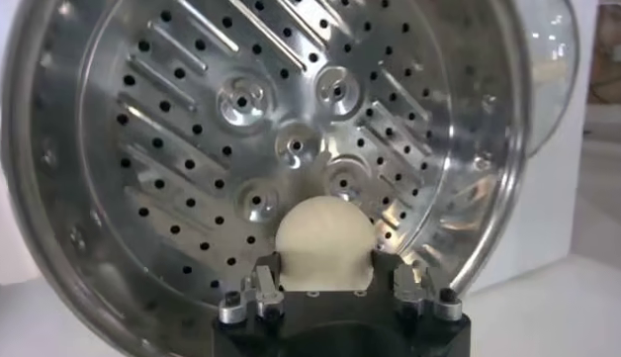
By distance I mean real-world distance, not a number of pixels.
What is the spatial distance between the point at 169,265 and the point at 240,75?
0.464 feet

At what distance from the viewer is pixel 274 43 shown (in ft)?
0.734

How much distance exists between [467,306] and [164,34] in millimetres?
539

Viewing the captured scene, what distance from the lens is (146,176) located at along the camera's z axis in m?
0.217

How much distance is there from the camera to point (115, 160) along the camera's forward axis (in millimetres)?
207

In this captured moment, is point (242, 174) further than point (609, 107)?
No

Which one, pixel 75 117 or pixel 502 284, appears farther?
pixel 502 284

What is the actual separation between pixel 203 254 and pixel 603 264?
2.254 feet

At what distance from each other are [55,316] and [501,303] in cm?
59.3

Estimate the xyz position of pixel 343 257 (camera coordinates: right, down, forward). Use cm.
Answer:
(2.3, 5.5, 22.6)

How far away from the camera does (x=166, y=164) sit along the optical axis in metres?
0.220

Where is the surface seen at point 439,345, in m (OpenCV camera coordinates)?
(0.053, 0.069, 0.131)

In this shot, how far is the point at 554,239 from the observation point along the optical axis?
1.816 feet

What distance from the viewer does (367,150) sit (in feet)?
0.855

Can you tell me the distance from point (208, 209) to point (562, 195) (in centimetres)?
59.2

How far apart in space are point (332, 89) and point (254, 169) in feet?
0.272

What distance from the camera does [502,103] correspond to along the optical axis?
23.0cm

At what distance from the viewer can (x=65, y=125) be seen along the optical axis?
179 millimetres

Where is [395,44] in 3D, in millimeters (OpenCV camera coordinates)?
(66, -104, 250)

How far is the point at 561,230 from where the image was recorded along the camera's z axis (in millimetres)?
556

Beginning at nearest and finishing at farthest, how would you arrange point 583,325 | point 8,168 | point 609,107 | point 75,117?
point 8,168 → point 75,117 → point 583,325 → point 609,107

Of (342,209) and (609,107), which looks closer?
(342,209)

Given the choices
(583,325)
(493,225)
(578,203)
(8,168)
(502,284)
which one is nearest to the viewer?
(8,168)
